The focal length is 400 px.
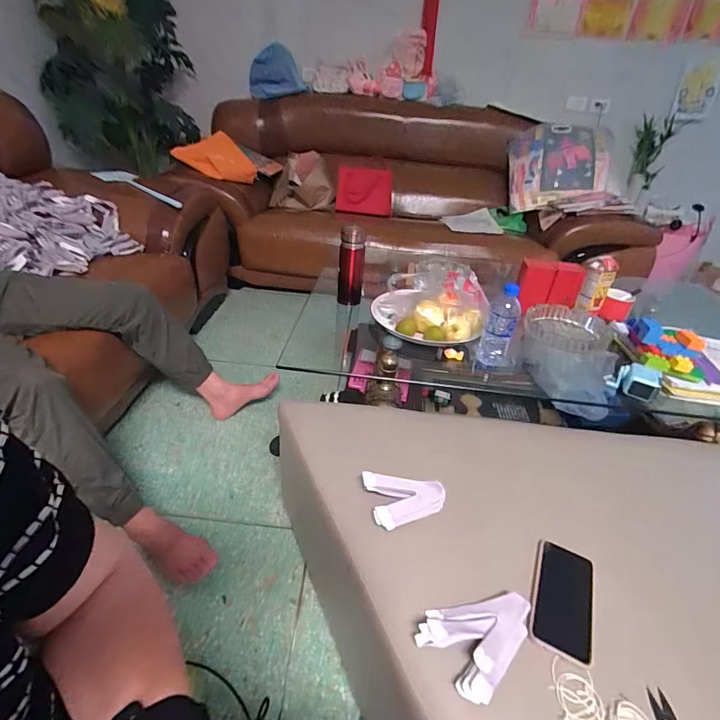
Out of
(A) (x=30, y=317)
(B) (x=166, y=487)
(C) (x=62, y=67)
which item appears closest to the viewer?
(A) (x=30, y=317)

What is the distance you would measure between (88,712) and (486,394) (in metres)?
1.391

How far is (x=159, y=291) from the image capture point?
1334mm

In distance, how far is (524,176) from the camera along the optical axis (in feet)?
7.238

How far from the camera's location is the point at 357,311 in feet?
5.812

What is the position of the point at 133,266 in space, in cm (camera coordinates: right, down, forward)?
(-75.9, -31.1, 133.0)

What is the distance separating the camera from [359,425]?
85.6cm

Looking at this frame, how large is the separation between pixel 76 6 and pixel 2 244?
139.4 cm

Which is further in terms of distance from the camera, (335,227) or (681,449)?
(335,227)

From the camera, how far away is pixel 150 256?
1376 mm

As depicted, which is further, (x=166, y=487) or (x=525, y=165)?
(x=525, y=165)

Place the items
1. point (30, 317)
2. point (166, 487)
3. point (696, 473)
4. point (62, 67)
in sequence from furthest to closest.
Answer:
point (62, 67), point (166, 487), point (30, 317), point (696, 473)

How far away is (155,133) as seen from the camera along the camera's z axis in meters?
2.283

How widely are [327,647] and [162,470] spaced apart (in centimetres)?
65.2

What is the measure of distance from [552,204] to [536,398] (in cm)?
124.7

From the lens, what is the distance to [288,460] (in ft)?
3.917

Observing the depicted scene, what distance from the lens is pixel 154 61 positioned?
2116 millimetres

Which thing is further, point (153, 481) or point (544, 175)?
point (544, 175)

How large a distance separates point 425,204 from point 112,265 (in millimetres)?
1771

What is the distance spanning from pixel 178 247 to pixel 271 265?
529 mm

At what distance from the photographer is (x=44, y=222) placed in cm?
126.6

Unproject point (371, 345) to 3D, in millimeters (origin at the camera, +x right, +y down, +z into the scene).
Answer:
(47, -60, 1619)

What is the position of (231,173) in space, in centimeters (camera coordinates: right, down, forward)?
(-64.2, -93.3, 199.0)
